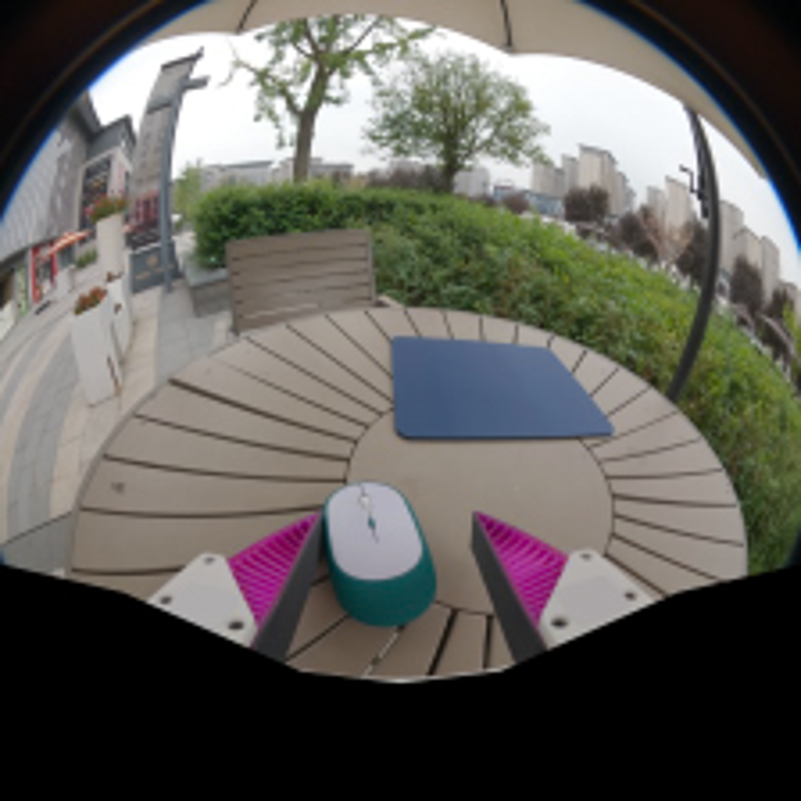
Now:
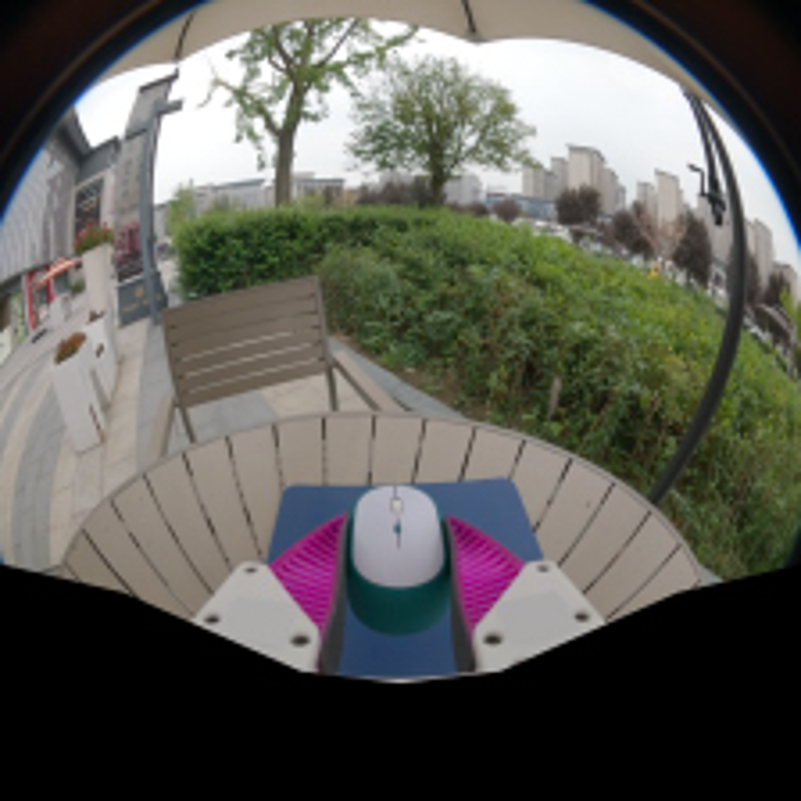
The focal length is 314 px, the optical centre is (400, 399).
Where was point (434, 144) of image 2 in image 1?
[449, 135]
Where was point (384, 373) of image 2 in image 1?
hidden
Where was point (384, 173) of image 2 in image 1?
[397, 159]
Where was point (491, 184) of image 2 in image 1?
[500, 177]
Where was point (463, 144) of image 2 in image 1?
[477, 137]
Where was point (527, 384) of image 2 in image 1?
hidden
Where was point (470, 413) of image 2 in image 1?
hidden
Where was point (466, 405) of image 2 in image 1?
hidden
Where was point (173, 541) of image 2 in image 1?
[288, 370]
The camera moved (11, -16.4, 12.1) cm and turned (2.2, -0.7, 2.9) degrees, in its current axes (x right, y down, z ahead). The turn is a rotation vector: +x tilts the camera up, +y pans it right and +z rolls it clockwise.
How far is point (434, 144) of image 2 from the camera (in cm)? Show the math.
Same point in image 1: (449, 135)
Lens distortion: too large to triangulate
Estimated depth ≈ 383.0 cm
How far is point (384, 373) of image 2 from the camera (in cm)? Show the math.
Same point in image 1: hidden, so can't triangulate
Estimated depth ≈ 206.7 cm
